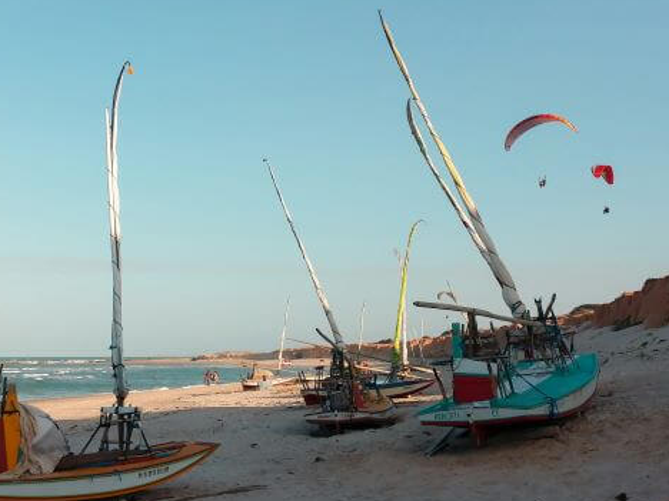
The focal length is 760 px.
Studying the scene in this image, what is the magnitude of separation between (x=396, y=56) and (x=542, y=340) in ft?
30.1

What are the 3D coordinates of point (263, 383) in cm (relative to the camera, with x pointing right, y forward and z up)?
(-581, 6193, -1073)

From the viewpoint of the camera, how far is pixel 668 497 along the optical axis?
34.7 ft

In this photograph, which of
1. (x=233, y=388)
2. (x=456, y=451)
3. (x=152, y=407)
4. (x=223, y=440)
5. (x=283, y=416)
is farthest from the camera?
(x=233, y=388)

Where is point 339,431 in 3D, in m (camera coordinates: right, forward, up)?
(0.11, 22.59, -5.28)

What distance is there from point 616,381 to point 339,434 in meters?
7.78

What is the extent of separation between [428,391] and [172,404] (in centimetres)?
1408

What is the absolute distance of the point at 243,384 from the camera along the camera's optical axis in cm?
5406

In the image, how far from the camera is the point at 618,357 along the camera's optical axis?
105ft

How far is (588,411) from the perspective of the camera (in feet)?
57.7

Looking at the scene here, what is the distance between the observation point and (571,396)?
54.1 ft

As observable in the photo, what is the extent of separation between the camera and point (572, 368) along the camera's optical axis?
761 inches

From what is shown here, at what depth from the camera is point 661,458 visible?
12.6 meters

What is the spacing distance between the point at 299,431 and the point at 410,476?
32.2ft

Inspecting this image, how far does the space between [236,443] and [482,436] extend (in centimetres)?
826

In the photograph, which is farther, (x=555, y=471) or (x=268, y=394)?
(x=268, y=394)

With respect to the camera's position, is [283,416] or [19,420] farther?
[283,416]

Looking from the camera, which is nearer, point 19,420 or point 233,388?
point 19,420

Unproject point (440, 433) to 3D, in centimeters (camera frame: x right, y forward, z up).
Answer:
(259, 1927, -450)

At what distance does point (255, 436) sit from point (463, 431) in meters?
7.68

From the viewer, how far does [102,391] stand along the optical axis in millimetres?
70827

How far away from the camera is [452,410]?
16.2 m

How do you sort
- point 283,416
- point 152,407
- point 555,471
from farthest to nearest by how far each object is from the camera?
point 152,407 → point 283,416 → point 555,471
